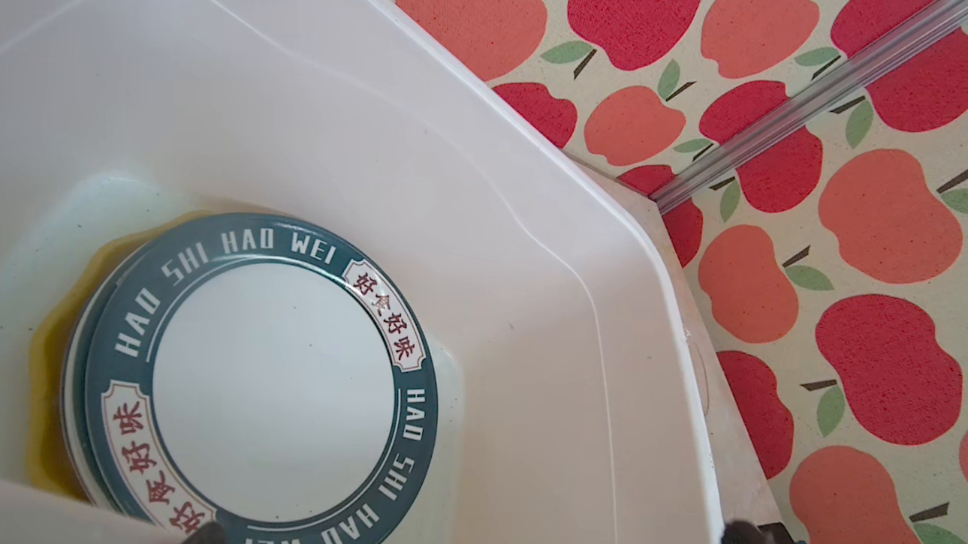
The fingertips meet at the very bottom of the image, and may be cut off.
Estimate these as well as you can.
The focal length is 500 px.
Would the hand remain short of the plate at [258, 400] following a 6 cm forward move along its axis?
Yes
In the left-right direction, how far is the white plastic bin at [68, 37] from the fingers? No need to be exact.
Best guess: 16 cm to the left.
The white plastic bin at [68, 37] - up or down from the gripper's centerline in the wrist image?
Looks like up.
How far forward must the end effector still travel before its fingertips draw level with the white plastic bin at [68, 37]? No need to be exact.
It's 14 cm.
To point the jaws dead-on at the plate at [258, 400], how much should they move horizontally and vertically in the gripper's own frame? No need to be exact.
Go 11 cm to the left and 9 cm down.
